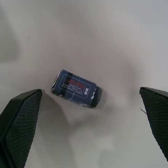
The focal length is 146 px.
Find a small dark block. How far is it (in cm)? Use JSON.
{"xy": [75, 88], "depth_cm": 10.1}
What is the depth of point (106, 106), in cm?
11.6
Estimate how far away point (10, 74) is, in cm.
10.3
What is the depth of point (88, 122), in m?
0.111
